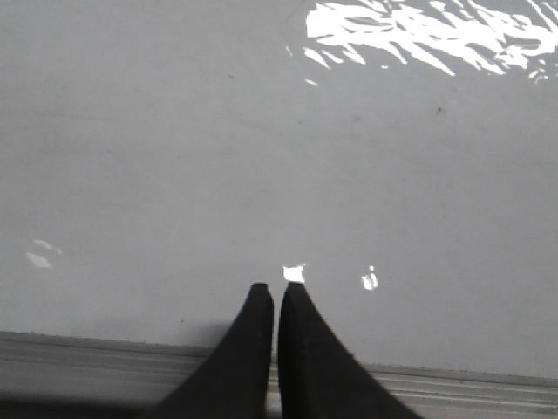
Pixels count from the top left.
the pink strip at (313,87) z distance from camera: Not in the image
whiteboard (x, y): (175,175)
